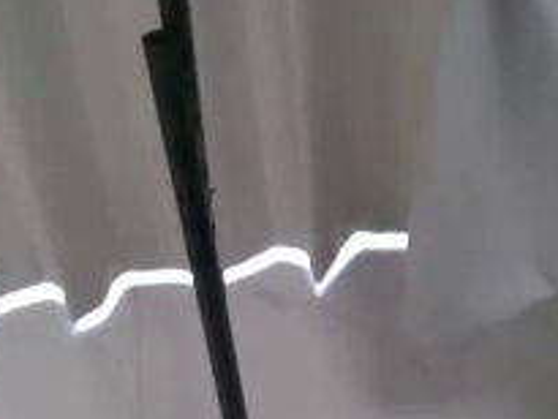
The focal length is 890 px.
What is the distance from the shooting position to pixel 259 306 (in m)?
1.515

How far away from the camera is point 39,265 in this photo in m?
1.490

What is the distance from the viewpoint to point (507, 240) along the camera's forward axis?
908mm

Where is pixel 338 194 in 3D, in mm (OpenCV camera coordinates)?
(100, -21, 1504)

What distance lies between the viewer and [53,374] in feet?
4.630

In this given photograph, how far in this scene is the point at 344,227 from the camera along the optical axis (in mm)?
1545

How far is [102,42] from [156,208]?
1.010ft

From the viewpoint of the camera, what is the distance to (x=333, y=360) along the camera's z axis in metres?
1.392

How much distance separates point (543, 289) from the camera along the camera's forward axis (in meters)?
0.900

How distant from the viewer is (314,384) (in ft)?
4.445

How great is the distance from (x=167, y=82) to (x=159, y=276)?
990mm

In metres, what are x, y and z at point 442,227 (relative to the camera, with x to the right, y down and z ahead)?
(0.172, 0.021, 0.938)

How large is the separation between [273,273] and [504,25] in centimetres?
86.6

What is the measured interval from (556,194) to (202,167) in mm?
353

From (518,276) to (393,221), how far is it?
0.639 metres

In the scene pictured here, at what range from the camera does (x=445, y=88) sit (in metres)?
0.842

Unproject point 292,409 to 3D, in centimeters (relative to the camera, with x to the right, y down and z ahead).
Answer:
(2.0, 30.6, 131.5)
